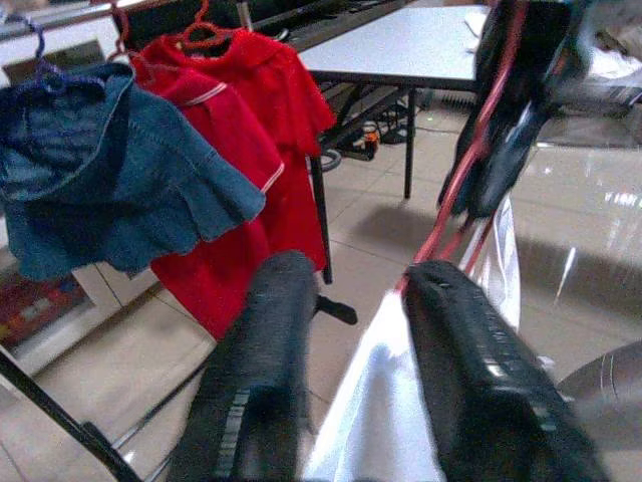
**Depth check: which is nearer the camera, the spot at column 267, row 266 or the spot at column 290, row 177?**
The spot at column 267, row 266.

**Please give distance of the spot at column 35, row 249 from the spot at column 290, row 177. Answer in centimetres.**
About 51.5 cm.

**How far away from the viewer does the spot at column 52, row 324 sit (centimetres)?**
About 123.3 cm.

**Which object, the spot at column 299, row 76 or the spot at column 180, row 118, has more distance to the camera?**
The spot at column 299, row 76.

**Need depth of the spot at column 159, row 97 from the camera. Answer in centimetres.**
About 63.3 cm.

**So is the spot at column 35, row 249 further from the camera than 32 cm, would you say?**
Yes.

**Checking: how far is the spot at column 159, row 97 from the spot at column 267, row 266 (centimetres)?**
About 62.2 cm.

**How far apart are the spot at column 180, row 118 and the spot at column 52, row 324 in real space, point to point (centimetres)?**
About 94.1 cm.

